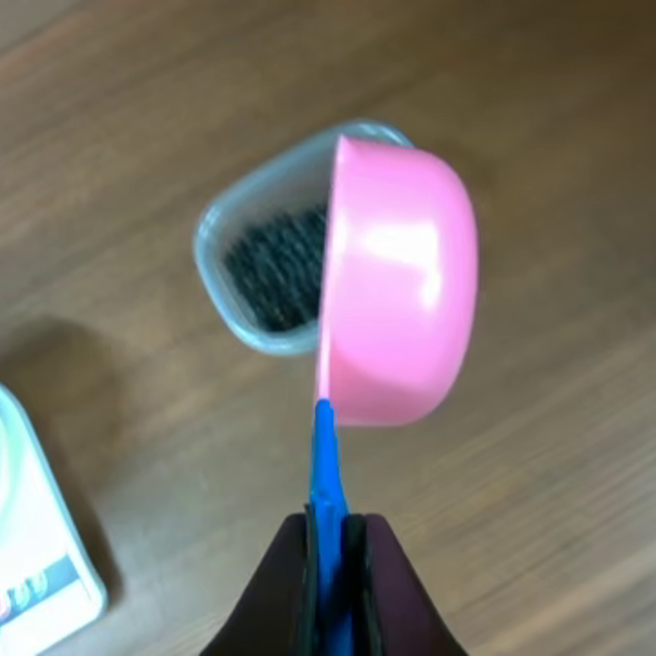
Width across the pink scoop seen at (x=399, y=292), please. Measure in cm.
3.4
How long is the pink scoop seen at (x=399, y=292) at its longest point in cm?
6.4
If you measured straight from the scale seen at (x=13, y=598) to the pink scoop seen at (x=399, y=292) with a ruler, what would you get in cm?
40.1
